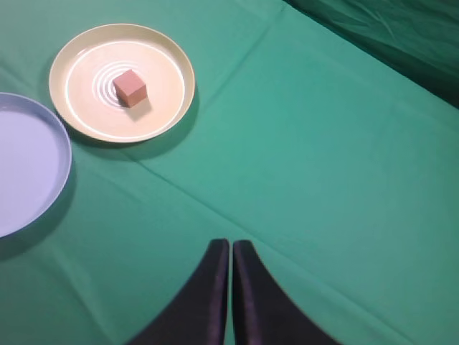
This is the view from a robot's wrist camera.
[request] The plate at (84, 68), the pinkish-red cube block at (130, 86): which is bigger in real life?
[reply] plate
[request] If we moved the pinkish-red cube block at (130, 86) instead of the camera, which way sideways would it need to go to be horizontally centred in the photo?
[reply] right
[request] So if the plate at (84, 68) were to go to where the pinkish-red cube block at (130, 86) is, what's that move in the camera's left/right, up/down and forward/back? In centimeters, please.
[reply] right: 7.1; down: 3.1; back: 3.2
